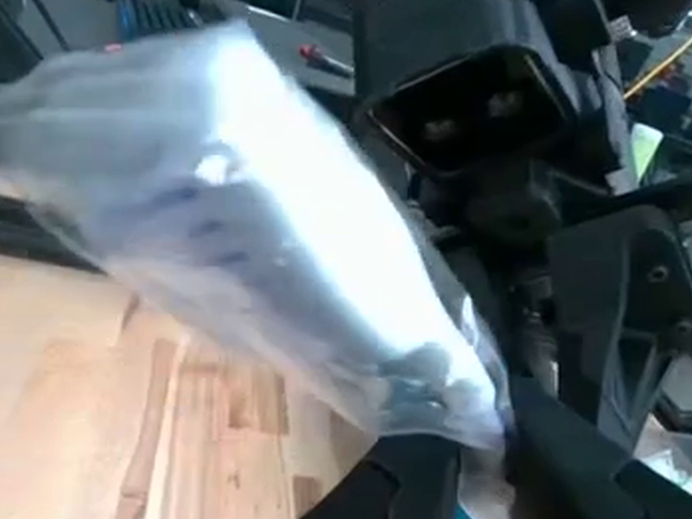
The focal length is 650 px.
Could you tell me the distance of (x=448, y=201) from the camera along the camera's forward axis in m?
0.194

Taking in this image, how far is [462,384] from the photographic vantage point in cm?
8.5

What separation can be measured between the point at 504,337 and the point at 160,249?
123 mm

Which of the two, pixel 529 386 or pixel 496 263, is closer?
pixel 529 386

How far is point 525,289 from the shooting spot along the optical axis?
0.627 feet

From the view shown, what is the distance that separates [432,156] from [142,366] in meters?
0.379

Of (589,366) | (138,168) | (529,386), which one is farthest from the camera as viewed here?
(589,366)

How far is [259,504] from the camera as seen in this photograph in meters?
0.405

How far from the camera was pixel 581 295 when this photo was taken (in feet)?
0.508

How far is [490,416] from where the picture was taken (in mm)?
86

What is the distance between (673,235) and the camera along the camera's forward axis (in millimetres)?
151

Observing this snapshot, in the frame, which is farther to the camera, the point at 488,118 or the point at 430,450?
the point at 488,118

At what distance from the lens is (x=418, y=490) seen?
0.065 meters

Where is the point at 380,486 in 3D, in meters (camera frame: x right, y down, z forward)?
(0.004, 0.024, 0.067)

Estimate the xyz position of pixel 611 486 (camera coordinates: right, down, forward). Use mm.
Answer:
(28, 24, 63)

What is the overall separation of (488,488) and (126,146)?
0.064 metres

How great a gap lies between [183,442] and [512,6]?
1.210 ft

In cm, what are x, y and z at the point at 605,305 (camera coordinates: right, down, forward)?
(6.4, 1.1, 15.0)

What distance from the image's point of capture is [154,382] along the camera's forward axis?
1.597 feet

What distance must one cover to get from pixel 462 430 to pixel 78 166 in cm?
5.6

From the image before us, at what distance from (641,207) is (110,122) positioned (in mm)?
128

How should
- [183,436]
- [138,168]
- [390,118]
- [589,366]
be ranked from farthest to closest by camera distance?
1. [183,436]
2. [390,118]
3. [589,366]
4. [138,168]

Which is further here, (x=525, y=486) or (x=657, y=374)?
(x=657, y=374)
